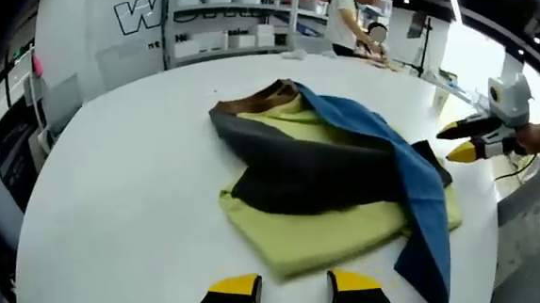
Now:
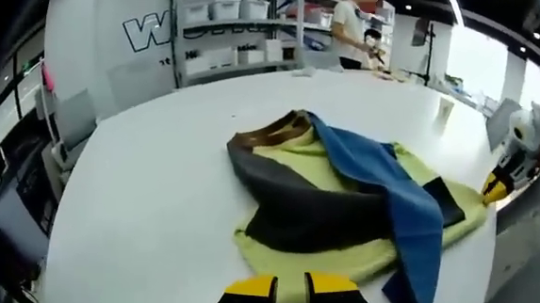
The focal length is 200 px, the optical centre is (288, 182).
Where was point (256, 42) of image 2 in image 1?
[248, 27]
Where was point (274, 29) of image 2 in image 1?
[267, 15]
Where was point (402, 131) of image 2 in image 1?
[398, 114]
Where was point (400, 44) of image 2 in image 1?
[396, 36]
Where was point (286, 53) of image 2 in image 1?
[278, 38]
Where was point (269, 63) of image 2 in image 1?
[259, 48]
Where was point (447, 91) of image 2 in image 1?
[441, 85]
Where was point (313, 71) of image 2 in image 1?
[304, 54]
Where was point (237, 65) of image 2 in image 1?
[227, 49]
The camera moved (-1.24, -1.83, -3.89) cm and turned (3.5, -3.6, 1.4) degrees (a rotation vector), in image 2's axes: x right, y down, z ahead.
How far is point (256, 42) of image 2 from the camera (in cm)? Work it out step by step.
In image 1: (248, 27)
Lens distortion: too large to triangulate
Estimated depth ~ 249.3 cm
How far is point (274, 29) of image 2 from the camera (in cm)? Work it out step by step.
In image 1: (267, 15)
Lens distortion: too large to triangulate
Estimated depth ~ 251.1 cm
